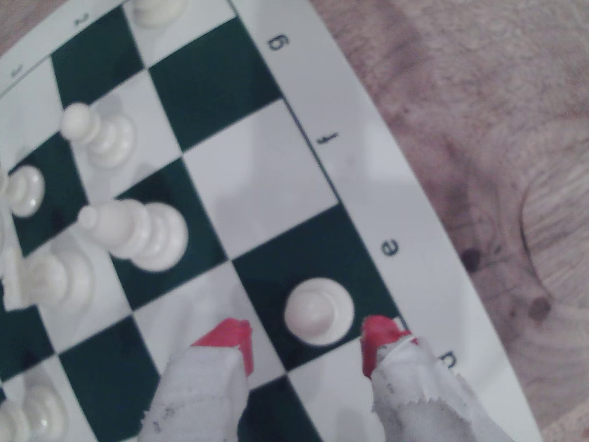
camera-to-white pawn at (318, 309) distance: 13 cm
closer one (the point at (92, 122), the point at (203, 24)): the point at (92, 122)
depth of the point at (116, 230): 12 cm
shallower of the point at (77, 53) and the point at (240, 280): the point at (240, 280)
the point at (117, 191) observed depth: 16 cm
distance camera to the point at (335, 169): 15 cm
